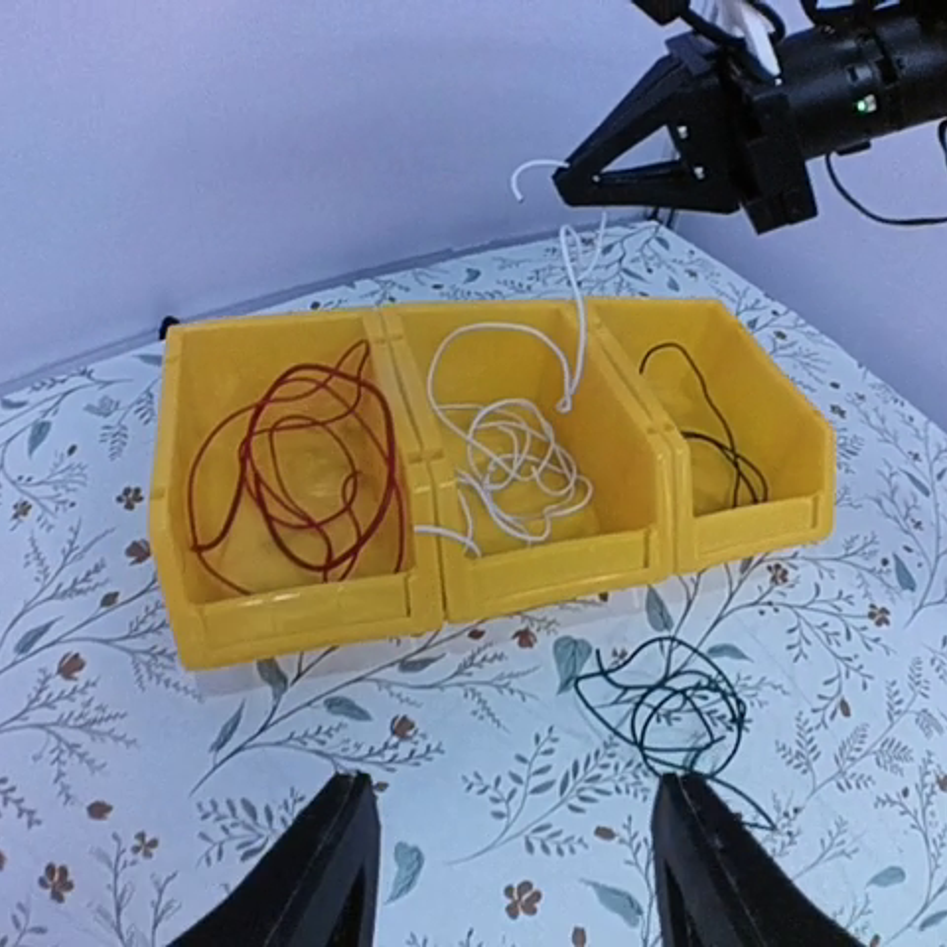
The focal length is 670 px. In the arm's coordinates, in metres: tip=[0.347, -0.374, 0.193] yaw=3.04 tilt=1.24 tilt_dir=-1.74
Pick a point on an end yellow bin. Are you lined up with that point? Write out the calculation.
End yellow bin: at (614, 543)
Where the gripper would land if lowered vertically: (425, 923)
Gap right in the image ≈ 0.077 m
Gap up in the image ≈ 0.172 m
Image right, in the arm's axes = (cos(yaw), sin(yaw)) = (cos(3.04), sin(3.04)) = (-0.995, 0.101)
Image up, in the arm's axes = (-sin(yaw), cos(yaw)) = (-0.101, -0.995)
Move = gap right × image right + gap up × image up = 0.077 × (-0.995, 0.101) + 0.172 × (-0.101, -0.995) = (-0.094, -0.163) m
Goal = tip + move = (0.347, -0.374) + (-0.094, -0.163) = (0.253, -0.537) m
Length of the move = √((-0.094)² + (-0.163)²) = 0.188 m
Lined up (within 0.02 m)? 0.188 ≥ 0.02, so no
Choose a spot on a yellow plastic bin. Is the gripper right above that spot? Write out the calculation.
Yellow plastic bin: at (782, 433)
Where the gripper would land if lowered vertically: (425, 923)
Gap right in the image ≈ 0.197 m
Gap up in the image ≈ 0.268 m
Image right, in the arm's axes = (cos(yaw), sin(yaw)) = (cos(3.04), sin(3.04)) = (-0.995, 0.101)
Image up, in the arm's axes = (-sin(yaw), cos(yaw)) = (-0.101, -0.995)
Move = gap right × image right + gap up × image up = 0.197 × (-0.995, 0.101) + 0.268 × (-0.101, -0.995) = (-0.223, -0.247) m
Goal = tip + move = (0.347, -0.374) + (-0.223, -0.247) = (0.124, -0.621) m
Length of the move = √((-0.223)² + (-0.247)²) = 0.333 m
Lined up (within 0.02 m)? 0.333 ≥ 0.02, so no
